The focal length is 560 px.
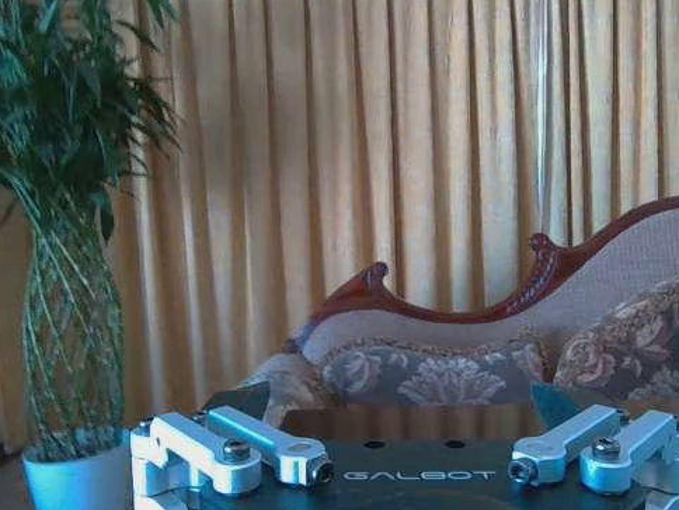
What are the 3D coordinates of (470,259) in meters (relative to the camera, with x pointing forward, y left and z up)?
(2.436, -0.586, -0.020)

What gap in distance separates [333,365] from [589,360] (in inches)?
30.02

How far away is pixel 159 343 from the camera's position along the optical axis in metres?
2.56

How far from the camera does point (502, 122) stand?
7.732ft

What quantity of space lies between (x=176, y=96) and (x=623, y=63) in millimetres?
1967

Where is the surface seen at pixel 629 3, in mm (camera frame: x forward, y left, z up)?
(2321, -1252, 1087)

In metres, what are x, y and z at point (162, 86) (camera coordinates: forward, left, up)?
(2.491, 0.776, 0.739)

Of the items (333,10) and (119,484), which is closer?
(119,484)

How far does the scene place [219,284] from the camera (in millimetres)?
2553

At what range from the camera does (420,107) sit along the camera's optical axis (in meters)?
2.40

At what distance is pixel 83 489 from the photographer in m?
1.81

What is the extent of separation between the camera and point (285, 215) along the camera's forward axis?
2510 mm

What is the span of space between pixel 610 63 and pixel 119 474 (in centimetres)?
253.2

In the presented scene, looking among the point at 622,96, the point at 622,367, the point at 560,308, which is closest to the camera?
the point at 622,367

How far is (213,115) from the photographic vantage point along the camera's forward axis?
2490 mm

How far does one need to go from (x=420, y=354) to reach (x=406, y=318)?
0.23m

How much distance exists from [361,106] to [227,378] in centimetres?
136.7

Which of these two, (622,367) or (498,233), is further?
(498,233)

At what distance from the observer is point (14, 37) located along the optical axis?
1.70m

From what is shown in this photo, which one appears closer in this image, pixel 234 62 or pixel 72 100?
pixel 72 100

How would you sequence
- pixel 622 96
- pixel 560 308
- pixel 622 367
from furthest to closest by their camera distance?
pixel 622 96 > pixel 560 308 > pixel 622 367

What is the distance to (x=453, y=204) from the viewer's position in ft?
7.94

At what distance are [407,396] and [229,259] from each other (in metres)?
1.23
